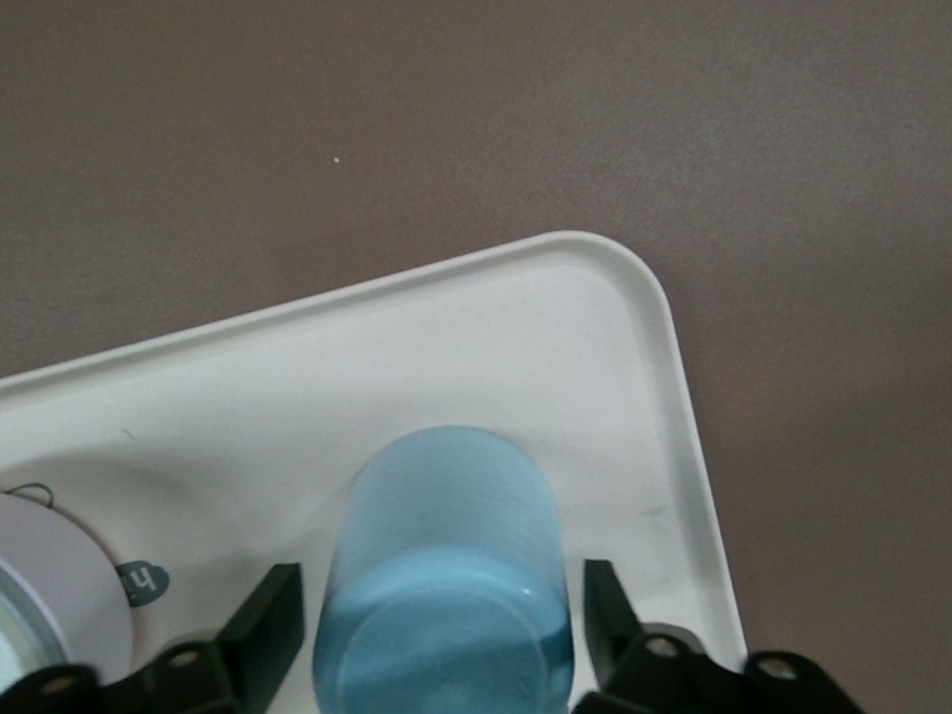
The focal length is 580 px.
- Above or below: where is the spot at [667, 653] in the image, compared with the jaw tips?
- below
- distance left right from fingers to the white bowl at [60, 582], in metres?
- left by 0.107 m
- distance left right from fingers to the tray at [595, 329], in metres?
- right by 0.049 m
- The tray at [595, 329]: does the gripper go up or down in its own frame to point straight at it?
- up
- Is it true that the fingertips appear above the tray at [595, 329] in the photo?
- no
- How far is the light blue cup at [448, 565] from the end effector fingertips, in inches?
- about 2.0 in
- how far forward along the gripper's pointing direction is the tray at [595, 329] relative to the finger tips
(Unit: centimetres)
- about 3.7 cm
